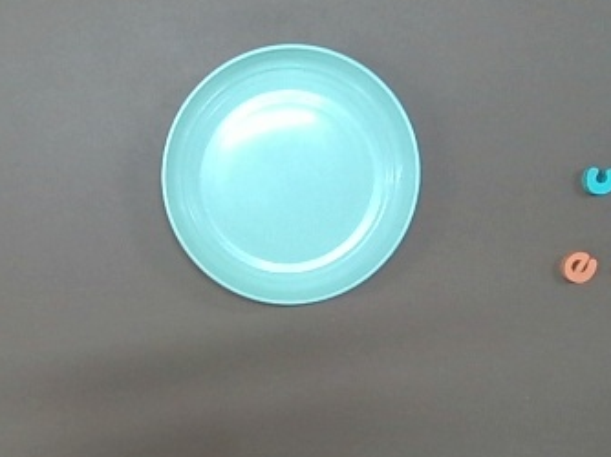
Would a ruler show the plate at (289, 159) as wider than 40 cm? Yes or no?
No.
